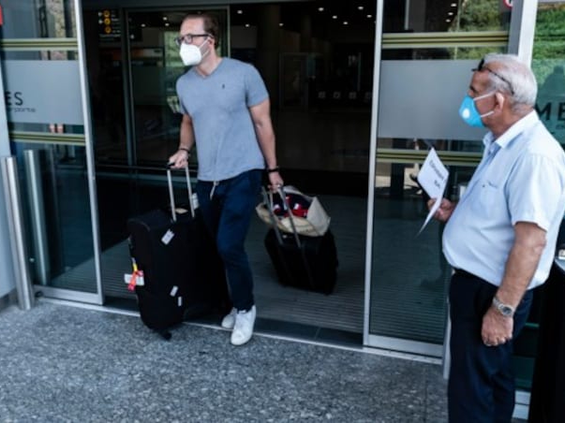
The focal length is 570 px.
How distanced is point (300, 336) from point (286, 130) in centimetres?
739

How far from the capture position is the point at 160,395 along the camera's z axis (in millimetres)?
2802

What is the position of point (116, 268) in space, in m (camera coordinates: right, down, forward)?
(-1.34, 0.46, 4.55)

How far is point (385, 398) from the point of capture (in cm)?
279

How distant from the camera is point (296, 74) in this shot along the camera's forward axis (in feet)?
36.9

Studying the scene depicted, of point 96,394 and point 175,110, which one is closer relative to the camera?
point 96,394

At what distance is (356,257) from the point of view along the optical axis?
475cm

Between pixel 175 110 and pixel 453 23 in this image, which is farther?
pixel 175 110

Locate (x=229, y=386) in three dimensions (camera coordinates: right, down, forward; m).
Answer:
(-0.27, 0.89, 2.88)

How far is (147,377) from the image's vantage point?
2962 mm

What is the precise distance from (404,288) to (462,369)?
46.7 inches

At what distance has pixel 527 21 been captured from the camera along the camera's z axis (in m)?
2.43

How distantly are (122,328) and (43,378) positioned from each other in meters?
0.62

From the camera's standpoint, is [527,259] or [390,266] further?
[390,266]

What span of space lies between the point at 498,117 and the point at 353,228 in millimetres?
3698

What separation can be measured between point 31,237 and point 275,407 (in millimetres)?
2231

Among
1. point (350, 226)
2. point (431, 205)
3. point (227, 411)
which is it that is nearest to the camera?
point (431, 205)

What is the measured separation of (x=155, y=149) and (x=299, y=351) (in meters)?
5.61

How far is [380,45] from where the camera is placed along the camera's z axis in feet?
9.39

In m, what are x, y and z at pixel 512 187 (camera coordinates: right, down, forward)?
(0.74, -0.08, 1.81)

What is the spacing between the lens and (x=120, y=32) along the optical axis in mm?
7757

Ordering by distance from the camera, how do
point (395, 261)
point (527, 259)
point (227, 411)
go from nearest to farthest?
point (527, 259), point (227, 411), point (395, 261)

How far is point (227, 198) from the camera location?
10.4ft
